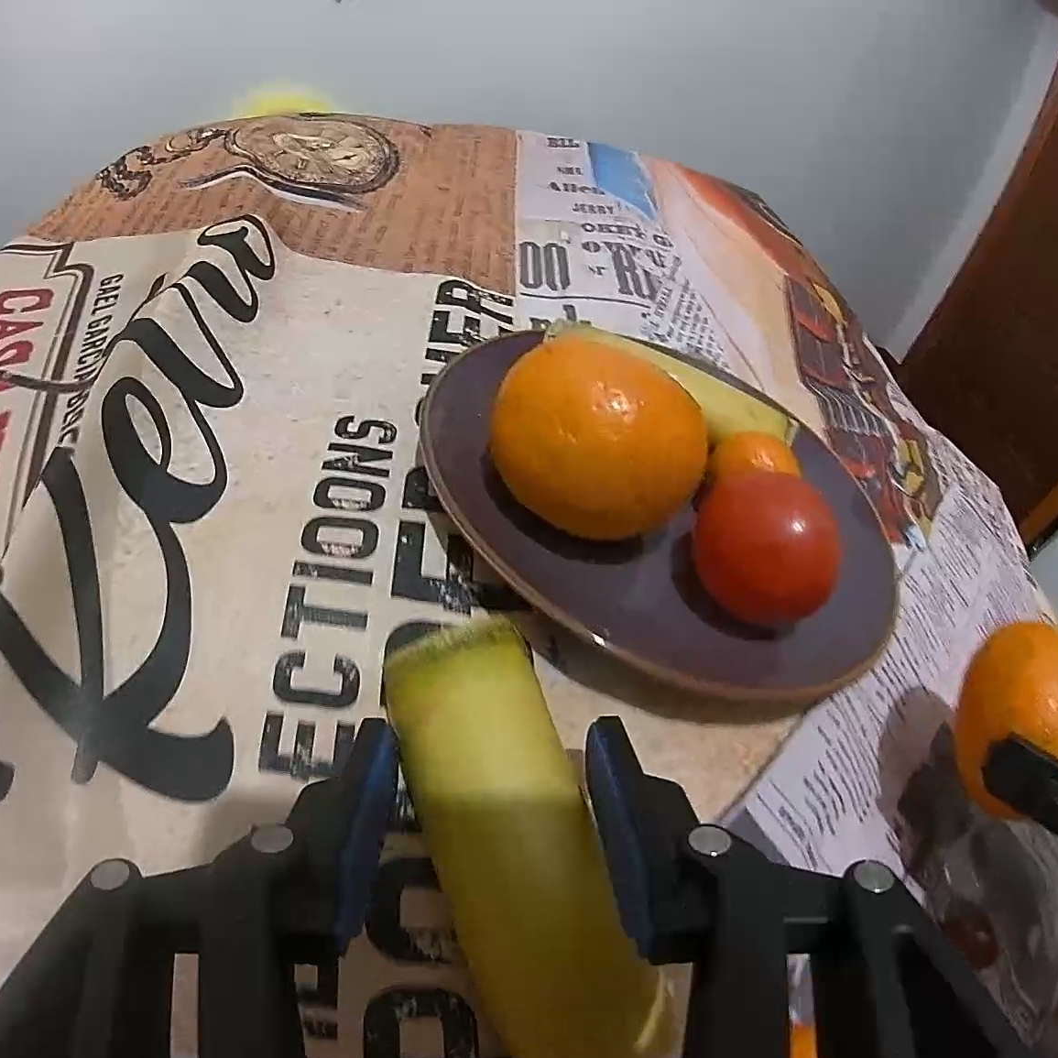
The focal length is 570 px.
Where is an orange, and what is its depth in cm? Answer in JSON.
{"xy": [599, 444], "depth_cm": 14.4}
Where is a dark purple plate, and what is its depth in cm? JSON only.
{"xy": [635, 597], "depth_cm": 16.7}
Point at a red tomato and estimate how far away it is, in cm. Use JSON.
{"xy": [768, 543], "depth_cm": 14.2}
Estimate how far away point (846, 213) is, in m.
1.145
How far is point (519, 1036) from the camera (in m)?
0.084
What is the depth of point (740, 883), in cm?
6.6
